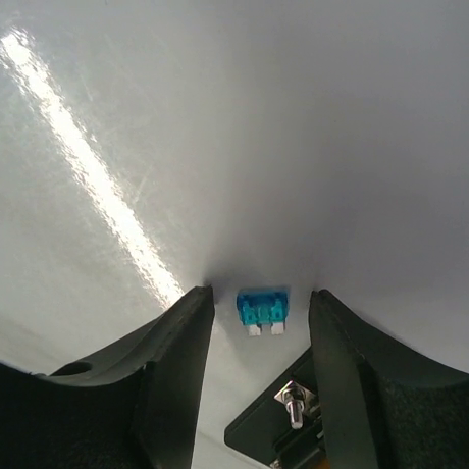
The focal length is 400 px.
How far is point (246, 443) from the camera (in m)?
0.180
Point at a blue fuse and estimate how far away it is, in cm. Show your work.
Pixel: (261, 306)
Endpoints: (239, 312), (288, 312)
Size in pixels = 288 - 239 = 49 px
Actual size: about 1.8 cm
Depth = focal length * actual size / size in pixels = 400 * 1.8 / 49 = 14.7 cm
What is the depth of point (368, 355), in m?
0.083
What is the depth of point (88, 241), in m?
0.141
